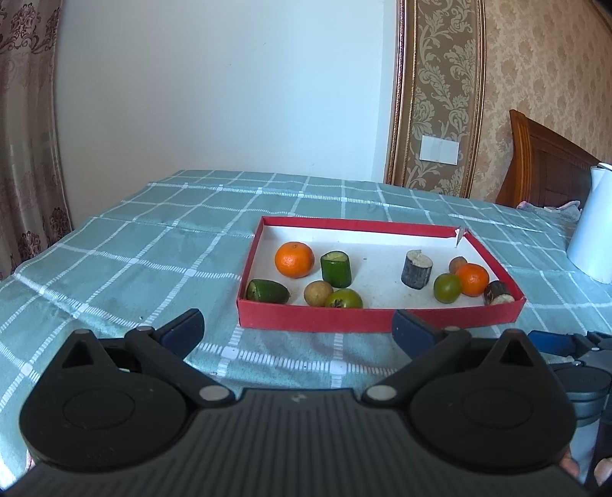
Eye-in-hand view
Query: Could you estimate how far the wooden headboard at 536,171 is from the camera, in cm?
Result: 91.8 centimetres
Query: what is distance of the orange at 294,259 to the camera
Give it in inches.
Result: 12.3 inches
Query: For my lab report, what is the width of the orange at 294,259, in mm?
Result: 44 millimetres
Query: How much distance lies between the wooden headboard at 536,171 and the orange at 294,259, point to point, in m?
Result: 1.283 metres
